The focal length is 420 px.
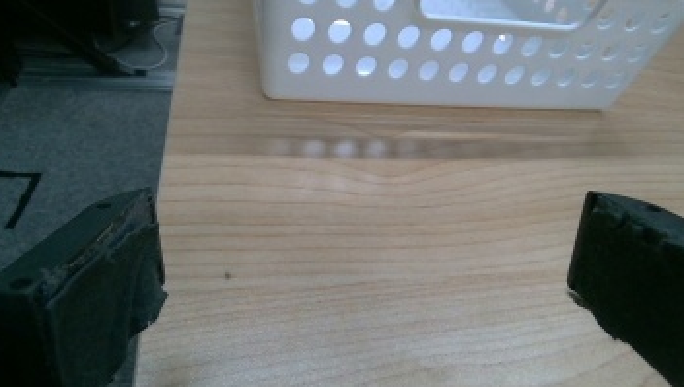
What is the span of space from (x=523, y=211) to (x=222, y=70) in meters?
0.16

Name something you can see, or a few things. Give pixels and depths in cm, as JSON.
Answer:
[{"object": "white basket", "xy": [455, 72], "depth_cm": 20.6}]

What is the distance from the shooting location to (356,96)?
0.675ft

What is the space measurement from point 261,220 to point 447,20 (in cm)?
11.5

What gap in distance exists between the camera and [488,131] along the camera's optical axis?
0.21 m

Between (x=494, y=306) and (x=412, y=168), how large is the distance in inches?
2.57

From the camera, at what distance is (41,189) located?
867 mm

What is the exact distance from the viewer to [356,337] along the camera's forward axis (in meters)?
0.13

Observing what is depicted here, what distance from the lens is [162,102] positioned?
111.8 centimetres

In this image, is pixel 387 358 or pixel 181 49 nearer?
pixel 387 358

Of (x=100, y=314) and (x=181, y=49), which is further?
(x=181, y=49)

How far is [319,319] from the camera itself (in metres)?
0.13

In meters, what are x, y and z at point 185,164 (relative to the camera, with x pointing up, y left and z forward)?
(0.012, 0.063, 0.168)

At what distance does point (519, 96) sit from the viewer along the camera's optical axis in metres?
0.23

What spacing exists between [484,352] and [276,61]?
0.463 ft

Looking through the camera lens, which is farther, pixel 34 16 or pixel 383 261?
pixel 34 16

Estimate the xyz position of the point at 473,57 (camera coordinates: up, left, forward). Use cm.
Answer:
(6.4, -6.1, 20.0)

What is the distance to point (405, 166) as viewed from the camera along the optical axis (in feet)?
0.60
